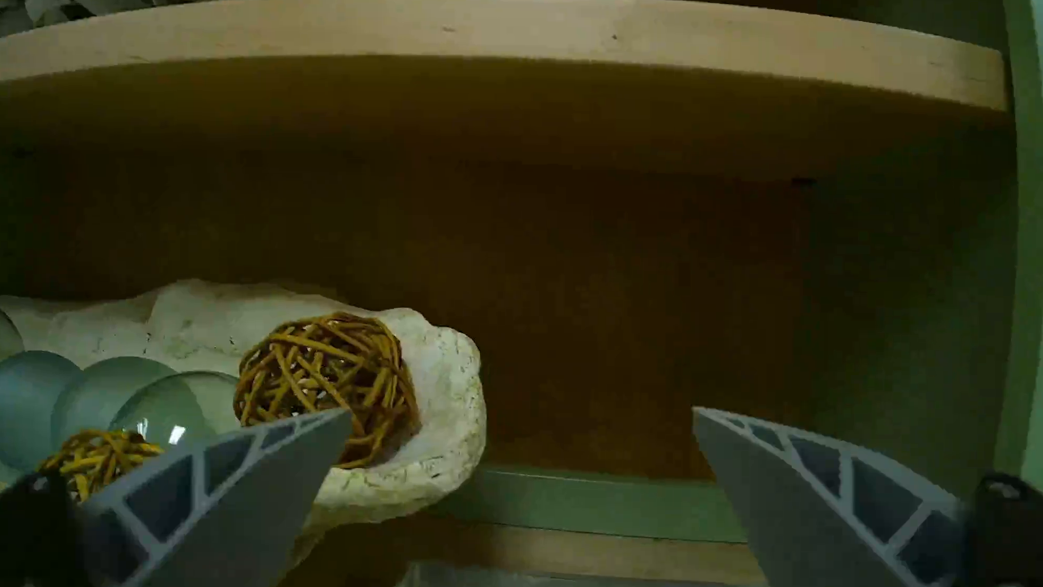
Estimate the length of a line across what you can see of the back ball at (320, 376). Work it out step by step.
True span ≈ 8.7 cm
Edges: (252, 347), (418, 419)
Span in pixels = sqrt((418 - 252)^2 + (419 - 347)^2) = 181 px
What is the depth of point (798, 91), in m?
0.210
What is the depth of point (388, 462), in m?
0.231
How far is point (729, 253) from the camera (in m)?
0.465
